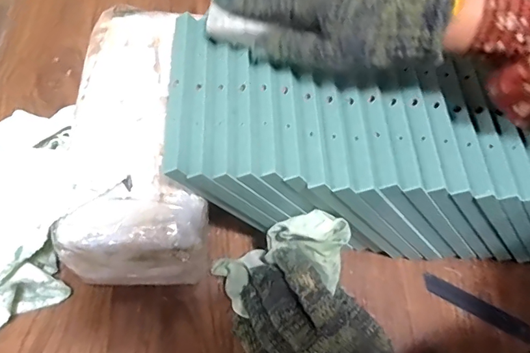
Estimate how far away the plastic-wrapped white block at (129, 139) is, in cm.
38.7
